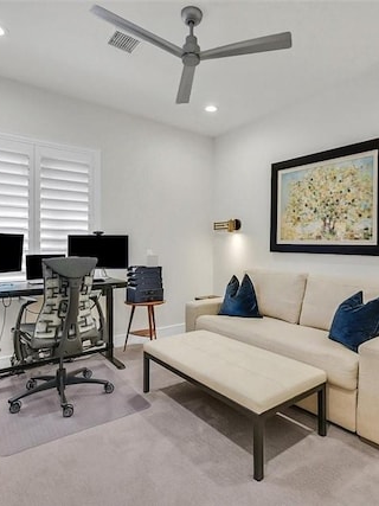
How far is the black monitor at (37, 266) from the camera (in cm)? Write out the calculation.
Endpoints: (25, 257), (65, 256)
Physical size: about 38.2 cm
Apparent size = sqrt((65 - 25)^2 + (257 - 256)^2) = 40 px
Focal length: about 340 px
Depth = focal length * physical size / apparent size = 340 * 38.2 / 40 = 324.7 cm
